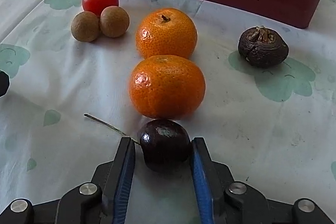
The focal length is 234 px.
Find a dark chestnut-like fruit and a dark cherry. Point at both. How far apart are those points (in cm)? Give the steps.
Dark chestnut-like fruit: at (263, 47), depth: about 14.7 cm
Dark cherry: at (165, 144), depth: about 11.0 cm
Difference across the image: about 8.7 cm
Depth difference = 14.7 - 11.0 = 3.7 cm
Straight-line distance = sqrt(difference across the image^2 + depth difference^2) = sqrt(8.7^2 + 3.7^2) = 9.5 cm
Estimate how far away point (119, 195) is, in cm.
8.0
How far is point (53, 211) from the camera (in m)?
0.07
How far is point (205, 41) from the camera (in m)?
0.18
